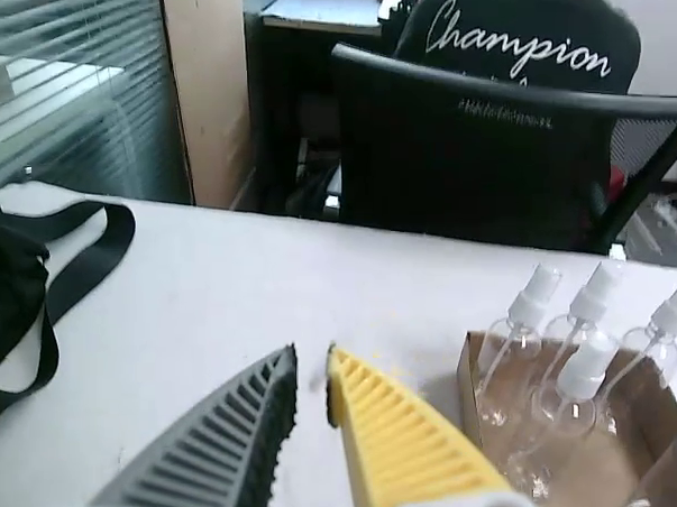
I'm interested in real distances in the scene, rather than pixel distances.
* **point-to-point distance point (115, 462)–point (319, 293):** 10 inches
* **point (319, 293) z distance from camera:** 22 inches
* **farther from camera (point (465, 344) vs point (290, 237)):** Point (290, 237)
